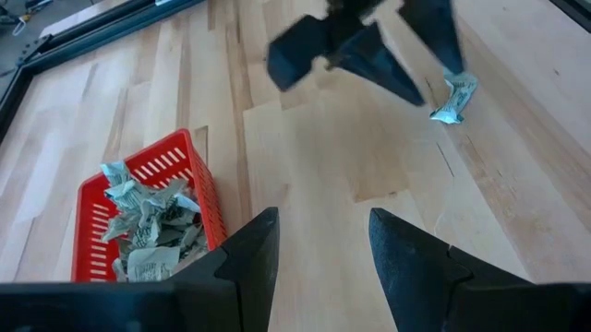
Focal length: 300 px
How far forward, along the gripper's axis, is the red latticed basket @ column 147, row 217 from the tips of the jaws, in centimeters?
Approximately 11.1 cm.
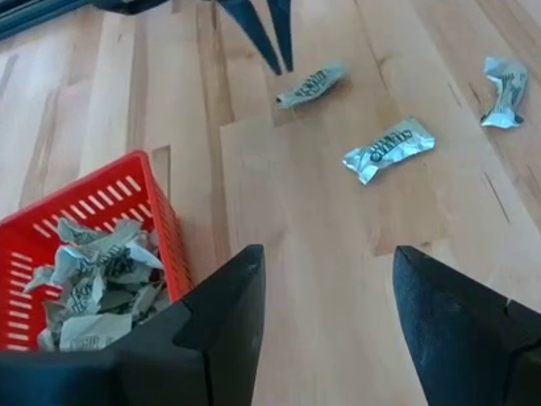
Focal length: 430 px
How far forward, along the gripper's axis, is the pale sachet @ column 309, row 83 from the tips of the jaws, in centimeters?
Approximately 23.6 cm.
